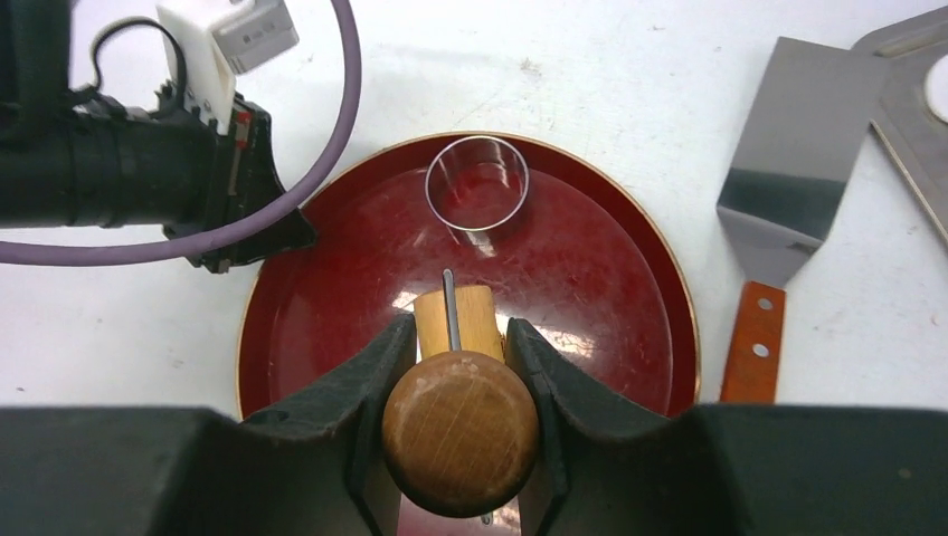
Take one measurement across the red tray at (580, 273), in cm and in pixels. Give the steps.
Physical size ~ 29.3 cm
Opposite edges: (260, 273), (681, 274)
Apparent size = sqrt((681 - 260)**2 + (274 - 273)**2) = 421 px
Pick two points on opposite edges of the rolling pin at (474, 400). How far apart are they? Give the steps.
Physical size ~ 2.6 cm
Opposite edges: (400, 380), (537, 418)
Apparent size = sqrt((537 - 400)**2 + (418 - 380)**2) = 142 px
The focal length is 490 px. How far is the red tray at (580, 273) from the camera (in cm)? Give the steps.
Depth = focal length * physical size / apparent size = 490 * 29.3 / 421 = 34.1 cm
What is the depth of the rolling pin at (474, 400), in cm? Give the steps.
Depth = focal length * physical size / apparent size = 490 * 2.6 / 142 = 9.0 cm
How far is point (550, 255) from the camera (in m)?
0.34
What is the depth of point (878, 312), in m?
0.30
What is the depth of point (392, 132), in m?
0.39
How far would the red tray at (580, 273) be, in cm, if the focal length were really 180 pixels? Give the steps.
Depth = focal length * physical size / apparent size = 180 * 29.3 / 421 = 12.5 cm
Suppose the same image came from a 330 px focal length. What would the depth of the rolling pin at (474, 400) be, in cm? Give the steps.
Depth = focal length * physical size / apparent size = 330 * 2.6 / 142 = 6.0 cm
